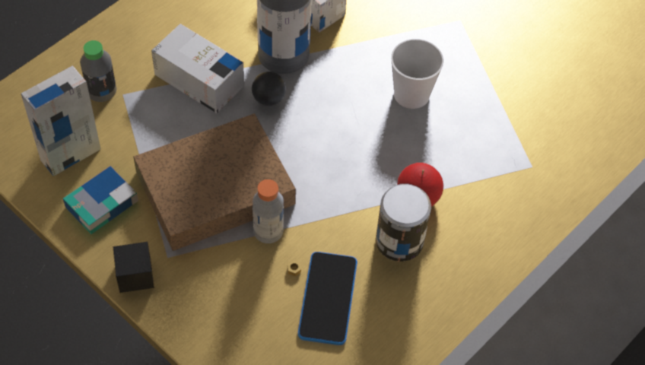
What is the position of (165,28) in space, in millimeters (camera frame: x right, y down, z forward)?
(-272, -266, 2004)

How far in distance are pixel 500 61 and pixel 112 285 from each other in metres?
0.76

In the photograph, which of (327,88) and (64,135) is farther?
(327,88)

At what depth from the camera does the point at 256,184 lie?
70.00 inches

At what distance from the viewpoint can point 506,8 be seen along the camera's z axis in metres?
2.06

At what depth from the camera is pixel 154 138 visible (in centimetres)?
187.4

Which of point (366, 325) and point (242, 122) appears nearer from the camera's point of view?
point (366, 325)

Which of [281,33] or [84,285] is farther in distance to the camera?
[84,285]

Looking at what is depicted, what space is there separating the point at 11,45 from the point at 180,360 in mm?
1588

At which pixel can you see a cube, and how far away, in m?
[133, 267], 1.684 m

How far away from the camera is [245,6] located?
203.8 centimetres

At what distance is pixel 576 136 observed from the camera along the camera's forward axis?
6.251 ft

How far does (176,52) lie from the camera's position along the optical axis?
1.89 m

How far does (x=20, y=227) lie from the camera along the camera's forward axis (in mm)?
2697

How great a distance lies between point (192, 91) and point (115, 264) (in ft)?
1.17

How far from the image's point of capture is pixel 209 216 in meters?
1.74

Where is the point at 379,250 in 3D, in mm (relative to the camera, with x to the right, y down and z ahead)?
(86, 104, 1767)

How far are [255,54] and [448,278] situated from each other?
527mm

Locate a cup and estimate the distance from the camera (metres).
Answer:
(415,65), 1.929 metres
